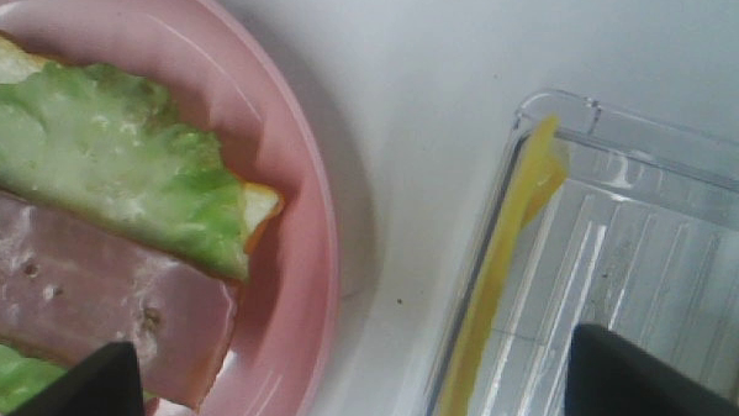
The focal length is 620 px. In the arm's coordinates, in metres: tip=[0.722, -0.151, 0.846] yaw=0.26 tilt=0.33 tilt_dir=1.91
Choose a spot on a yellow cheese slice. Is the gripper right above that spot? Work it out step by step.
Yellow cheese slice: at (492, 291)
Going straight down, the gripper lands at: (345, 295)
Gap right in the picture ≈ 0.037 m
Gap up in the picture ≈ 0.012 m
Picture right, in the arm's axes = (cos(yaw), sin(yaw)) = (cos(0.26), sin(0.26)) = (0.966, 0.257)
Picture up, in the arm's axes = (-sin(yaw), cos(yaw)) = (-0.257, 0.966)
Move = gap right · picture right + gap up · picture up = 0.037 · (0.966, 0.257) + 0.012 · (-0.257, 0.966) = (0.033, 0.021) m
New position = tip + move = (0.722, -0.151) + (0.033, 0.021) = (0.755, -0.130) m
Length of the move = √(0.033² + 0.021²) = 0.039 m
Lined up (within 0.02 m)? 0.039 ≥ 0.02, so no
